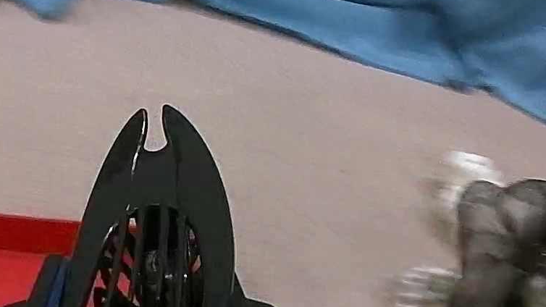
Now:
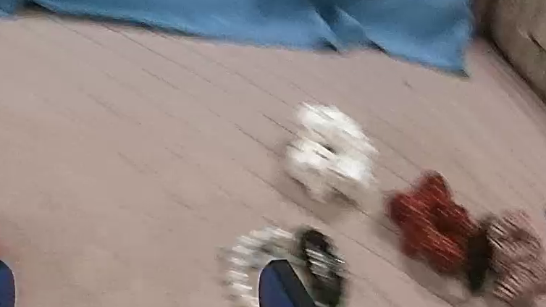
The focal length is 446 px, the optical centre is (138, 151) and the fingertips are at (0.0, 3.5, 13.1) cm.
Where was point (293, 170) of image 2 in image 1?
[442, 209]
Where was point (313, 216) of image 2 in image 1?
[455, 255]
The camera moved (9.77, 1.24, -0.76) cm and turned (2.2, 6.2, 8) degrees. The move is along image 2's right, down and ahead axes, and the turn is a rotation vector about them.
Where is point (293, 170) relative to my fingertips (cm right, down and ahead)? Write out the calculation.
Match in image 1: (442, 209)
Lens distortion: too large to triangulate
Depth by eye ≈ 33.1 cm
Right of the camera ≈ 12.0 cm
Down from the camera ≈ 1.5 cm
From the fingertips = (right, down, depth) - fingertips = (12.0, 1.5, 33.1) - (0.0, 3.5, 13.1) = (12.0, -2.0, 20.0) cm
Between the fingers? no
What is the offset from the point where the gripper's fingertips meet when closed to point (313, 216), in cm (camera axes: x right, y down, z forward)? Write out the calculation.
Match in image 1: (455, 255)
Lens distortion: too large to triangulate
Depth by eye ≈ 31.8 cm
Right of the camera ≈ 13.3 cm
Down from the camera ≈ 4.9 cm
From the fingertips = (right, down, depth) - fingertips = (13.3, 4.9, 31.8) - (0.0, 3.5, 13.1) = (13.3, 1.4, 18.7) cm
Between the fingers? no
